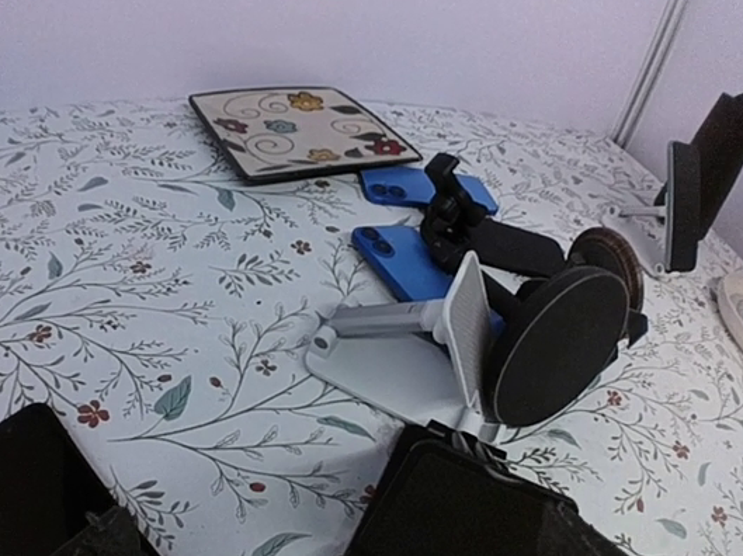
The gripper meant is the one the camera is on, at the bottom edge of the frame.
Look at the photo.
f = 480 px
Q: lateral offset of the black folding stand at (448,530) from the end effector's fingertips. Answer in cm. A rough figure will do. Spell it out.
Right: four centimetres
Measured only along the gripper's pointing direction, how far away from the fingertips is the round-based black mount at (561,346), in cm? A rough figure will do. Spell it out.
Sixteen centimetres
I need the approach-axis distance from the fingertips to the black folding stand at (448,530). Answer in cm. A rough figure will do. Spell it out.
Five centimetres
Right or left: which way to slide the gripper toward the round-based black mount at (561,346)?
Right
